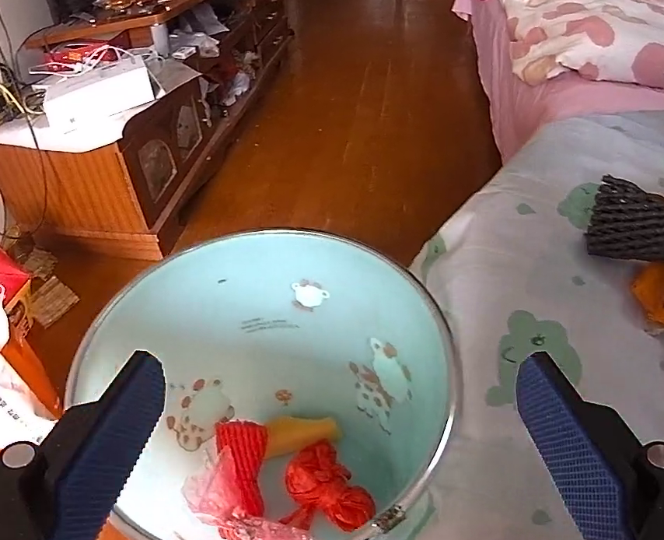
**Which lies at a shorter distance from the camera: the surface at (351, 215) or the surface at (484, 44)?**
surface at (351, 215)

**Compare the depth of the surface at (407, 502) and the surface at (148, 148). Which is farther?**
surface at (148, 148)

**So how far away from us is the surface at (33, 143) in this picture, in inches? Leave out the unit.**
36.9

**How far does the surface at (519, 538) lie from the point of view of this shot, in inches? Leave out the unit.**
6.5

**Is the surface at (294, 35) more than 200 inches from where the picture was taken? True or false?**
false

